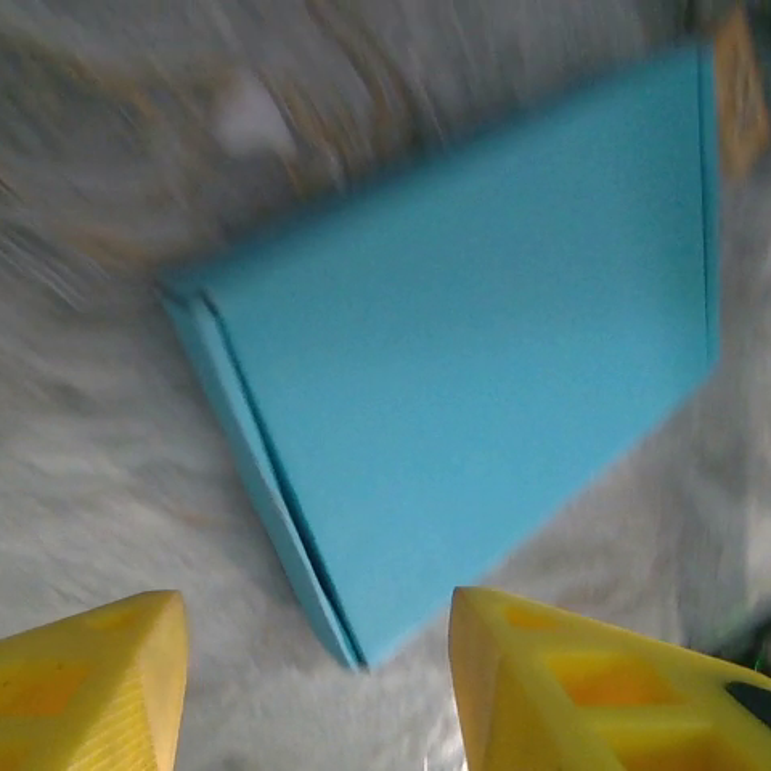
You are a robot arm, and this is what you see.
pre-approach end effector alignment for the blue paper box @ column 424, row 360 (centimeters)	right by 3.1 and up by 0.2
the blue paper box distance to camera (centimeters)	17.6
